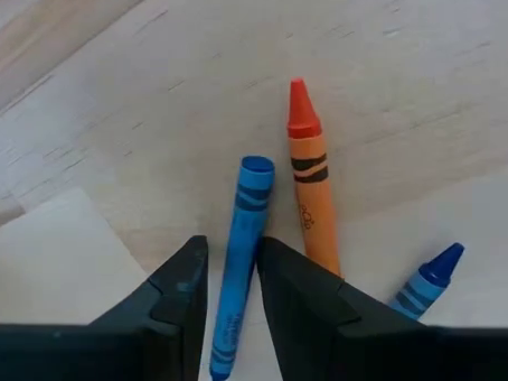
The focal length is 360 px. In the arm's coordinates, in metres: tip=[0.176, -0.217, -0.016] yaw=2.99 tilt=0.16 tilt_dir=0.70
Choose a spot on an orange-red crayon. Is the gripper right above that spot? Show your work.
Orange-red crayon: pixel (307, 141)
Where the gripper would land: (239, 254)
Offset right in the image ≈ 0.015 m
Offset up in the image ≈ 0.038 m
Image right, in the arm's axes = (cos(yaw), sin(yaw)) = (cos(2.99), sin(2.99)) = (-0.989, 0.151)
Image up, in the arm's axes = (-sin(yaw), cos(yaw)) = (-0.151, -0.989)
Move = offset right × image right + offset up × image up = 0.015 × (-0.989, 0.151) + 0.038 × (-0.151, -0.989) = (-0.021, -0.035) m
Goal = tip + move = (0.176, -0.217) + (-0.021, -0.035) = (0.155, -0.252) m
Length of the move = √((-0.021)² + (-0.035)²) = 0.041 m
Lined up (within 0.02 m)? 0.041 ≥ 0.02, so no
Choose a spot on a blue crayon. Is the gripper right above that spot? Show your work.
Blue crayon: pixel (429, 282)
Where the gripper would land: (239, 254)
Offset right in the image ≈ 0.053 m
Offset up in the image ≈ -0.002 m
Image right, in the arm's axes = (cos(yaw), sin(yaw)) = (cos(2.99), sin(2.99)) = (-0.989, 0.151)
Image up, in the arm's axes = (-sin(yaw), cos(yaw)) = (-0.151, -0.989)
Move = offset right × image right + offset up × image up = 0.053 × (-0.989, 0.151) + (-0.002) × (-0.151, -0.989) = (-0.052, 0.010) m
Goal = tip + move = (0.176, -0.217) + (-0.052, 0.010) = (0.124, -0.207) m
Length of the move = √((-0.052)² + 0.010²) = 0.053 m
Lined up (within 0.02 m)? 0.053 ≥ 0.02, so no
